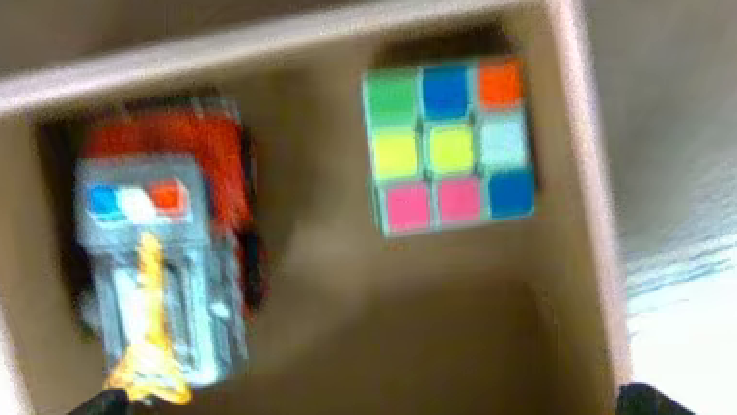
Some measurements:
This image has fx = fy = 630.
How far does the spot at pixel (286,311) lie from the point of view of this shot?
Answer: 286mm.
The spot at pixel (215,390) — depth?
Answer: 290mm.
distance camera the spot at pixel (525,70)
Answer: 219mm.
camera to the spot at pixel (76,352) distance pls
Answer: 216mm.
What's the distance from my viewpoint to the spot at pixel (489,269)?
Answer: 287mm.
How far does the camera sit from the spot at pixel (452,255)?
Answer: 286mm.
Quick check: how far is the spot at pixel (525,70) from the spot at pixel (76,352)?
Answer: 183mm.
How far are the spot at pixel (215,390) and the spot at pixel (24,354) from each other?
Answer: 112mm.
